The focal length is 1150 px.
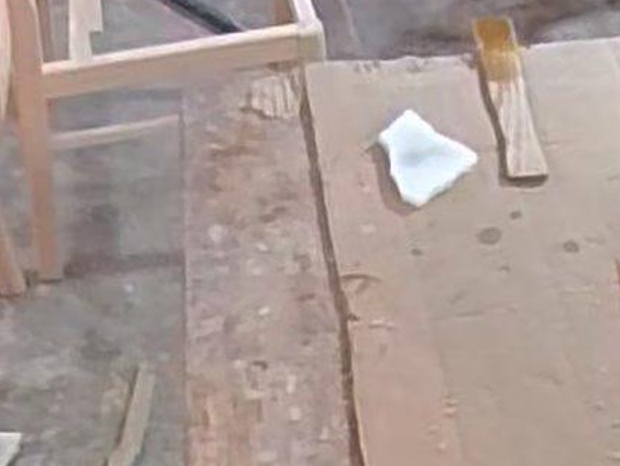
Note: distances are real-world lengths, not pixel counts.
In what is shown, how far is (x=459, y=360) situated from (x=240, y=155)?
279 millimetres

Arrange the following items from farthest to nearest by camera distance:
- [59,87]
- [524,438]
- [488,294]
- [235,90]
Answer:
[59,87], [235,90], [488,294], [524,438]

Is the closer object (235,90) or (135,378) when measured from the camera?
(235,90)

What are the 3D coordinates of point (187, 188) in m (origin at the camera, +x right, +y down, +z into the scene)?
(-0.097, -0.036, 0.918)

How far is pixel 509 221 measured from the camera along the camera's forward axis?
0.867 meters

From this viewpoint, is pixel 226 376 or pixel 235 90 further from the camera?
pixel 235 90

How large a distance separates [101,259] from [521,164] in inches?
49.85

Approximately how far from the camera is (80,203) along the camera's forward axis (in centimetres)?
212.9

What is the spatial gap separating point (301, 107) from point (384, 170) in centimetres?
11.5

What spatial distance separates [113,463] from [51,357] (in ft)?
0.844

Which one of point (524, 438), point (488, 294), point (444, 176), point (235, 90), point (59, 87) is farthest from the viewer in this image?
point (59, 87)

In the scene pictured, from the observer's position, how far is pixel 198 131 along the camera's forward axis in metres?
0.964

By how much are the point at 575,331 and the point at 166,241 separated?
1315 mm

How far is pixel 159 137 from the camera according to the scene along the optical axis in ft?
7.274

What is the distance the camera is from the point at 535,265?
0.835 metres

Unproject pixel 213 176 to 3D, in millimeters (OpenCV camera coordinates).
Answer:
(-78, -46, 930)

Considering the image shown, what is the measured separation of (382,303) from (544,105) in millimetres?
261

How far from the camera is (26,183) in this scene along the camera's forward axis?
85.20 inches

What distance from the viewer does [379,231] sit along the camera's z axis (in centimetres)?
86.4

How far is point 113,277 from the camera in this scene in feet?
6.596

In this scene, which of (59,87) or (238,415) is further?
(59,87)

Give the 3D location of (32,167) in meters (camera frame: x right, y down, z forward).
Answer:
(-0.519, -0.123, 2.167)

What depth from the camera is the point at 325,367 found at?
0.774 meters
